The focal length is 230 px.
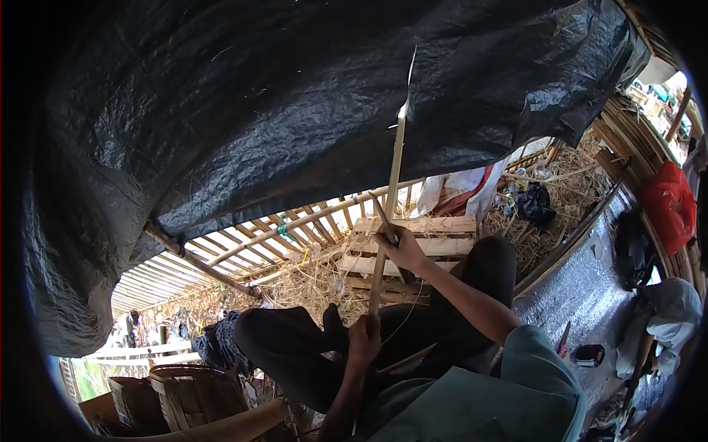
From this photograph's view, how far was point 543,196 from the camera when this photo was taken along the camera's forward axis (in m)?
1.285

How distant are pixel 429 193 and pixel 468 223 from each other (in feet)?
0.907

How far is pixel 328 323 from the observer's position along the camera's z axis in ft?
2.591

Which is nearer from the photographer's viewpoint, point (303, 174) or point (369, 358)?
point (369, 358)

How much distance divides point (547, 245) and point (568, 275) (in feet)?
2.468

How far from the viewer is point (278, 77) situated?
43.4 centimetres

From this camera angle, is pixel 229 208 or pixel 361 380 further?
pixel 229 208

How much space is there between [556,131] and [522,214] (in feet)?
2.158

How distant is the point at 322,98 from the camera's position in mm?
537

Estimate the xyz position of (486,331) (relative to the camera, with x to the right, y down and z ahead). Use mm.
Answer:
(224, 214, 352)

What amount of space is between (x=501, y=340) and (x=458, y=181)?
0.898 meters

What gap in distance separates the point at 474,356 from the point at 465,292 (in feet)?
0.594

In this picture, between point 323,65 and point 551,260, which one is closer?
point 323,65

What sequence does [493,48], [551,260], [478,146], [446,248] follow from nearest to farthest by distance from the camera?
[493,48] → [551,260] → [478,146] → [446,248]

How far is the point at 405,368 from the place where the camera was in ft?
1.674

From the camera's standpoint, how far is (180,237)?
0.776m

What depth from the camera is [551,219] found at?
1272 mm

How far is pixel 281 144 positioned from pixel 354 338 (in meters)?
0.541

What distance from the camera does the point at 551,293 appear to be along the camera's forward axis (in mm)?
572

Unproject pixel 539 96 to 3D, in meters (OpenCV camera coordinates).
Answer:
(0.633, -0.454, 0.565)

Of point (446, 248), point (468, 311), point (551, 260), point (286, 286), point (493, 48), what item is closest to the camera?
point (468, 311)

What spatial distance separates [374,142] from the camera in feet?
2.258

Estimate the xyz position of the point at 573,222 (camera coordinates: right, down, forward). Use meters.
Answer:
(1.624, 0.026, 1.241)
